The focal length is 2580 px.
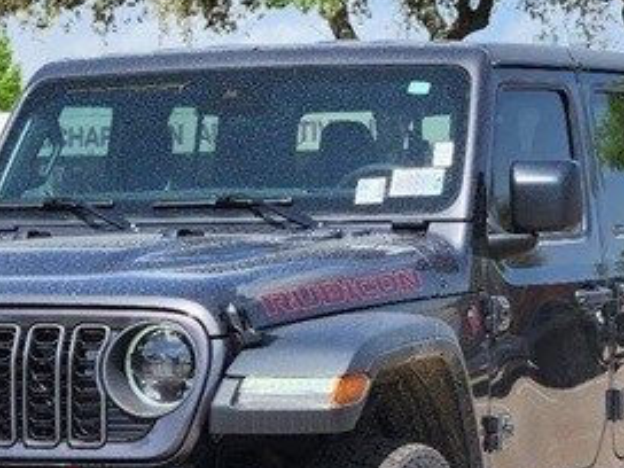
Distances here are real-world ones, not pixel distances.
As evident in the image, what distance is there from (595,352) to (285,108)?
1.30 m

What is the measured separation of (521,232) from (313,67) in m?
0.84

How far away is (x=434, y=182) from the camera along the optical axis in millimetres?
7544

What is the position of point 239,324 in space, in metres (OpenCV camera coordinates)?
(-0.17, 0.22, 6.22)

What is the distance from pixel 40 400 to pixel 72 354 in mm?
150

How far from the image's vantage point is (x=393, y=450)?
21.2ft

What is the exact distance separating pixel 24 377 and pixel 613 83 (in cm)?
339

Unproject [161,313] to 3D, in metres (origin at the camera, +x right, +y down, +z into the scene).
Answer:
(-0.36, 0.19, 6.18)

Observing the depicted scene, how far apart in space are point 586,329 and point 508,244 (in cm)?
71

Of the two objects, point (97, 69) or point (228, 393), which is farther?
point (97, 69)

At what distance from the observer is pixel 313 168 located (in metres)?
7.69

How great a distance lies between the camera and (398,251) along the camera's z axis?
7.14 meters

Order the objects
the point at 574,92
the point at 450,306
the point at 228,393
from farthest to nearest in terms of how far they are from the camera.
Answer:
the point at 574,92, the point at 450,306, the point at 228,393

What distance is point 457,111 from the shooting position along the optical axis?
25.4 feet

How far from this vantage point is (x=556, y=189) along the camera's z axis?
7412 mm

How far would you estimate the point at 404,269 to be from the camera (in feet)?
23.1

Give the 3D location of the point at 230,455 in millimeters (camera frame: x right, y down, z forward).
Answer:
(-207, 563, 6535)

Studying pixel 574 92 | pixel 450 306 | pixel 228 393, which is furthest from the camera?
pixel 574 92

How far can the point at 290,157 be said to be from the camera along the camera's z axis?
7.74 meters

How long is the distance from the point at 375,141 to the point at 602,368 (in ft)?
3.87

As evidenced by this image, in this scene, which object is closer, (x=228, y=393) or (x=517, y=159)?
(x=228, y=393)

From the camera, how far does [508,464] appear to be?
753cm
